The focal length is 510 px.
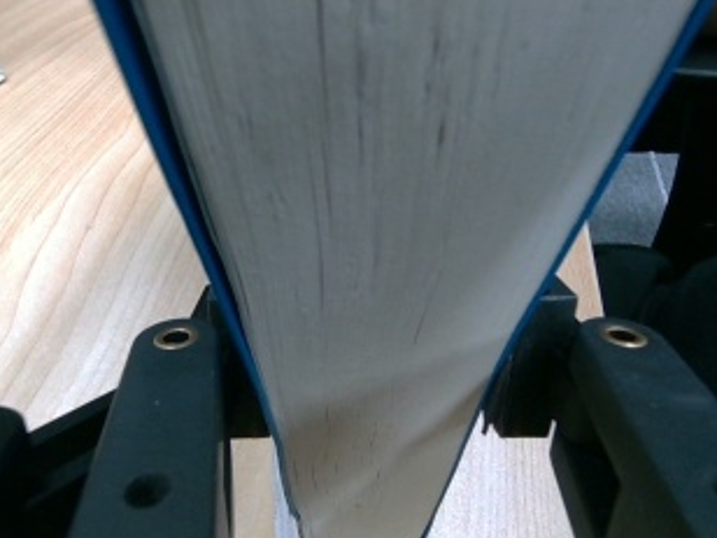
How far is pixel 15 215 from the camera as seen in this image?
0.222 m

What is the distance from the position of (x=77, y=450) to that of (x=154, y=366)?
15 mm

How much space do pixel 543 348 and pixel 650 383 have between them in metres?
0.019

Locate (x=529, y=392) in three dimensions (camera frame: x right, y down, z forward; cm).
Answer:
(2.9, 2.1, 8.7)

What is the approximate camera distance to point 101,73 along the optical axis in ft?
1.025

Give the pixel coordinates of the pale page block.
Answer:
[403, 224]

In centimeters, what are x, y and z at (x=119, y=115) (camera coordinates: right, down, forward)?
(-13.8, -8.9, 28.5)

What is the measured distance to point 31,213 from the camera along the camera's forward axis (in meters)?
0.224

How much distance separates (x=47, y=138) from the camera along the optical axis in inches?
10.32

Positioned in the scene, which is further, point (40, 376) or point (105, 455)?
point (40, 376)

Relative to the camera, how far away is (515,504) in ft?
0.552

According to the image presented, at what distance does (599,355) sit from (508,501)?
0.381 ft

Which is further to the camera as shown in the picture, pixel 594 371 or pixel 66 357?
pixel 66 357

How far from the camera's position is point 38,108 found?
0.278 metres

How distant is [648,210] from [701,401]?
3.775 feet

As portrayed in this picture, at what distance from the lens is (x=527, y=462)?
17.9 centimetres

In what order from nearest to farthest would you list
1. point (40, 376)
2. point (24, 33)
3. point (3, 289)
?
point (40, 376), point (3, 289), point (24, 33)

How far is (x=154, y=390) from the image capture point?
6.4 centimetres
